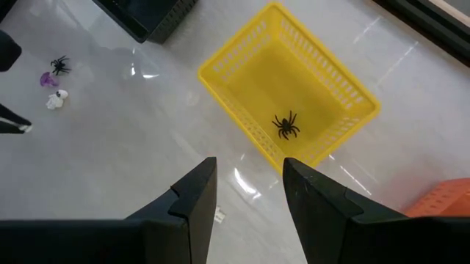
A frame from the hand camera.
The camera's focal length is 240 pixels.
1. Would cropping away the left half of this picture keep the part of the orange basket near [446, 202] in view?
Yes
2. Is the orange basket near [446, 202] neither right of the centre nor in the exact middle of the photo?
No
